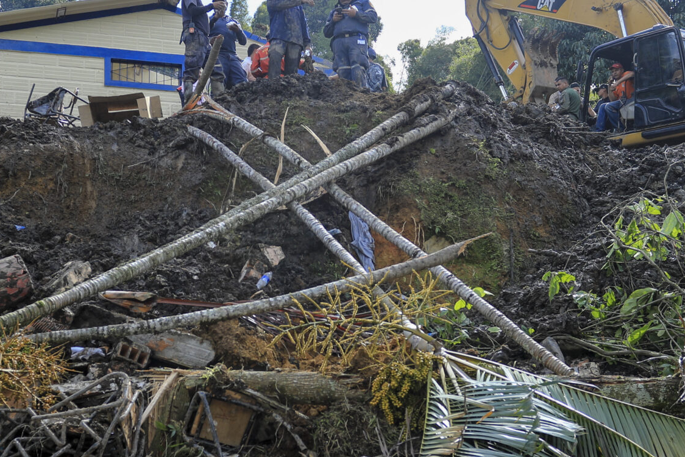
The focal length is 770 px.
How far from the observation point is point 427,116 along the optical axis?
27.2ft

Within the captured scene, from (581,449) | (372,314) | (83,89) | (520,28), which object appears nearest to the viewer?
(581,449)

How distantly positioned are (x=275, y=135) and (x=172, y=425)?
462 centimetres

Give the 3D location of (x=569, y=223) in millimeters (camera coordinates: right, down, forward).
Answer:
(2080, -25, 7795)

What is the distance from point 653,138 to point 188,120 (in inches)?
230

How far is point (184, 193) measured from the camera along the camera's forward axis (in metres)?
7.96

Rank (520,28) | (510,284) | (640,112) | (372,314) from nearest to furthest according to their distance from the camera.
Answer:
1. (372,314)
2. (510,284)
3. (640,112)
4. (520,28)

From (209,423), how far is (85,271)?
6.79 ft

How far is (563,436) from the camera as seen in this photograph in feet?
11.5

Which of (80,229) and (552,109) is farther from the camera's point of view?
(552,109)

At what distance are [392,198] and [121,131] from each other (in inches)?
123

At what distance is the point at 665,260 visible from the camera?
6172 mm

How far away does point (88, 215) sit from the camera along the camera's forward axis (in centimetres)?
779

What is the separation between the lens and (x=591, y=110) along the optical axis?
12019 millimetres

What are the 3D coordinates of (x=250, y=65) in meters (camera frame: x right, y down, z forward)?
(-1.72, -2.94, 14.12)

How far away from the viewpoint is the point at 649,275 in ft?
19.5

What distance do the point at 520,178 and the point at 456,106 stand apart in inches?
41.3

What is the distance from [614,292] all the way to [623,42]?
20.0 ft

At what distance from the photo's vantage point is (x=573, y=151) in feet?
29.8

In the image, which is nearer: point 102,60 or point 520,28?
point 520,28

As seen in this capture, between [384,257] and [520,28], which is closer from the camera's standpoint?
[384,257]

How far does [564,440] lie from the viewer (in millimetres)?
3574

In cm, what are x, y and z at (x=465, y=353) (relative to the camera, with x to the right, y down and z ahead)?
(66, 70, 446)
